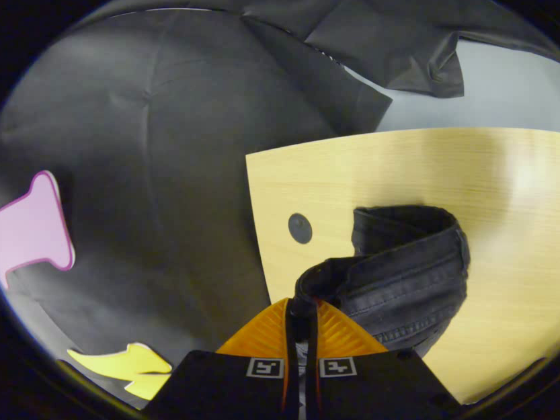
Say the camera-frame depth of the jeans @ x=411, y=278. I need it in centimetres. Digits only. 13.8
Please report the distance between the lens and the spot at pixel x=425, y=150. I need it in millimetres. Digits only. 177
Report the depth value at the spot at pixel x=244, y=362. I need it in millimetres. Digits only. 62
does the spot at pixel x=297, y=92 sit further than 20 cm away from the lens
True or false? true
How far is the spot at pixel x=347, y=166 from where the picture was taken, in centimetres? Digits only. 26.1
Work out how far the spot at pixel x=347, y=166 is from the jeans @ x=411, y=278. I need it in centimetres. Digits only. 17.5
